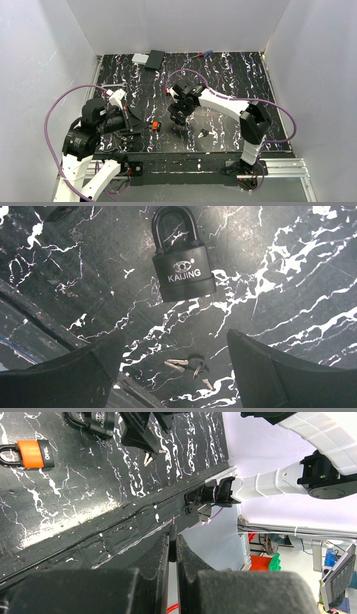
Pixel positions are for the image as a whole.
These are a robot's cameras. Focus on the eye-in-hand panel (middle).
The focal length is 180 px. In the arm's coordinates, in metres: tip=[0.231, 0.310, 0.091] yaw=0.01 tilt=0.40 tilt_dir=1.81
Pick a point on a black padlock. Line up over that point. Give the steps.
Black padlock: at (183, 268)
Spot straight below the gripper: (182, 295)
Error right in the picture ≈ 0.001 m
Error up in the picture ≈ 0.040 m
Picture right, in the arm's axes = (cos(yaw), sin(yaw)) = (cos(0.01), sin(0.01)) = (1.000, 0.010)
Picture up, in the arm's axes = (-sin(yaw), cos(yaw)) = (-0.010, 1.000)
Move = error right × picture right + error up × picture up = 0.001 × (1.000, 0.010) + 0.040 × (-0.010, 1.000) = (0.001, 0.040) m
New position = tip + move = (0.231, 0.310) + (0.001, 0.040) = (0.232, 0.350) m
Distance to move = √(0.001² + 0.040²) = 0.040 m
Lined up before moving (within 0.02 m)? 0.040 ≥ 0.02, so no
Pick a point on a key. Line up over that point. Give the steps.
Key: at (189, 365)
Spot straight below the gripper: (182, 295)
Error right in the picture ≈ 0.011 m
Error up in the picture ≈ -0.108 m
Picture right, in the arm's axes = (cos(yaw), sin(yaw)) = (cos(0.01), sin(0.01)) = (1.000, 0.010)
Picture up, in the arm's axes = (-sin(yaw), cos(yaw)) = (-0.010, 1.000)
Move = error right × picture right + error up × picture up = 0.011 × (1.000, 0.010) + (-0.108) × (-0.010, 1.000) = (0.012, -0.108) m
New position = tip + move = (0.231, 0.310) + (0.012, -0.108) = (0.243, 0.202) m
Distance to move = √(0.012² + (-0.108)²) = 0.109 m
Lined up before moving (within 0.02 m)? 0.109 ≥ 0.02, so no
